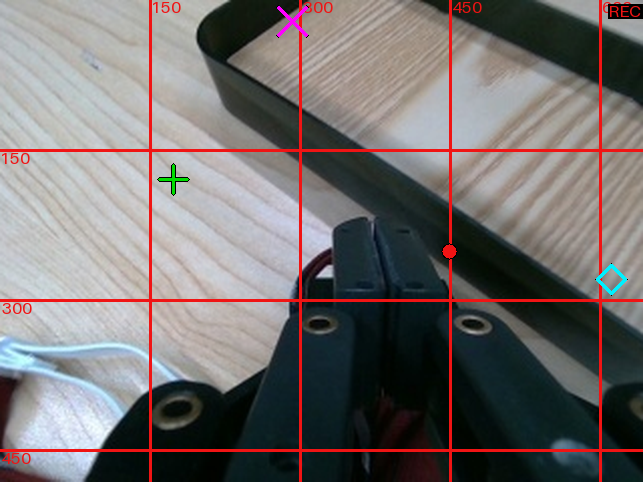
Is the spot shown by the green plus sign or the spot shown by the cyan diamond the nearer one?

spot shown by the cyan diamond

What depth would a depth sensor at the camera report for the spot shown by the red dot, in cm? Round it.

13

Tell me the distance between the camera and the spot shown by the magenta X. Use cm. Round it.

19

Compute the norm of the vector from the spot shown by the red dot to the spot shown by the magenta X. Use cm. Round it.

13

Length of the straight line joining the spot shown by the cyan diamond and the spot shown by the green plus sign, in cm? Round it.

15

